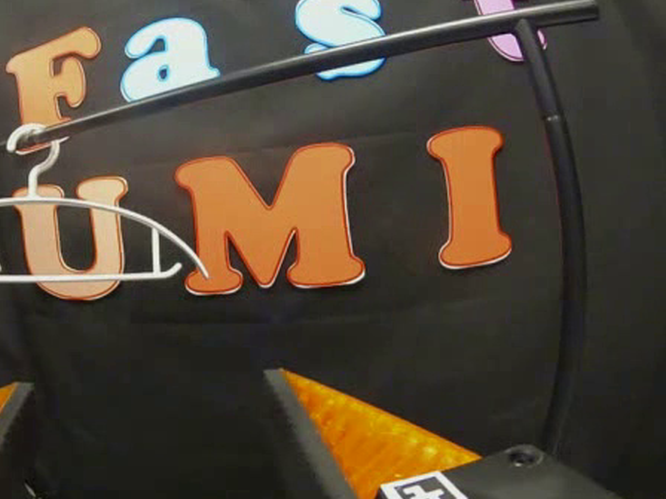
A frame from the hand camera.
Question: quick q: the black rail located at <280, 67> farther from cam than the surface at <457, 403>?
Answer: no

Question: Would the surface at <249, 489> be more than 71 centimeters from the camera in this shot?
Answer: yes

